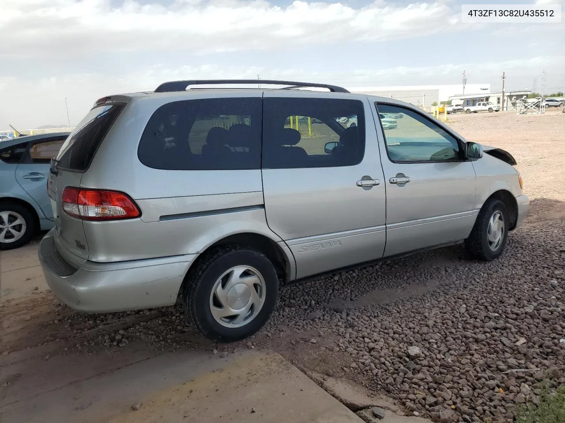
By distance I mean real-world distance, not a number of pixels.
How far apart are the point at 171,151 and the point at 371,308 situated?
2.15 metres

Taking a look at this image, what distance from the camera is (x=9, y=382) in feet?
9.82

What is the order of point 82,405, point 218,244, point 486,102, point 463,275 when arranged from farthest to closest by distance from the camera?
point 486,102, point 463,275, point 218,244, point 82,405

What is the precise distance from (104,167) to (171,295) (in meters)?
0.93

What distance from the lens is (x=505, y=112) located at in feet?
175

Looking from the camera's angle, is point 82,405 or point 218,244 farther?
point 218,244

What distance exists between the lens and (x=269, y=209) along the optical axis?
10.8 feet

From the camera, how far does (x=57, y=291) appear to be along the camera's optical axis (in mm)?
3061

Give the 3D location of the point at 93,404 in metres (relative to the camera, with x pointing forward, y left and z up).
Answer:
(2.74, 1.13, -1.16)

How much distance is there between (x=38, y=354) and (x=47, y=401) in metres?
0.67

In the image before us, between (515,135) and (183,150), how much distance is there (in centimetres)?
2230

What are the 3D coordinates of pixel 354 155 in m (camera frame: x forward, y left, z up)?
(3.77, -0.59, 0.46)

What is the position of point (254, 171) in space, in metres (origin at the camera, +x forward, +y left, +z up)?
(3.27, 0.20, 0.28)

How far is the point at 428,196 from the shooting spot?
4.19 meters

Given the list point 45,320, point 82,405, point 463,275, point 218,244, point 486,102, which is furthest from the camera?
point 486,102

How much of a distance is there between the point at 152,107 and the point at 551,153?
48.5ft

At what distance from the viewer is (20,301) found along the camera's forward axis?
434 cm

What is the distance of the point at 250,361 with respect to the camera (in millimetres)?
3168

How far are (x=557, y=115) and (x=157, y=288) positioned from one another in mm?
39137

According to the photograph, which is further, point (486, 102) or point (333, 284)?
point (486, 102)

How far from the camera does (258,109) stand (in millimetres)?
3406

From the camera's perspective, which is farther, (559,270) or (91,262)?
(559,270)

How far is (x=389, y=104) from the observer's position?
13.7ft
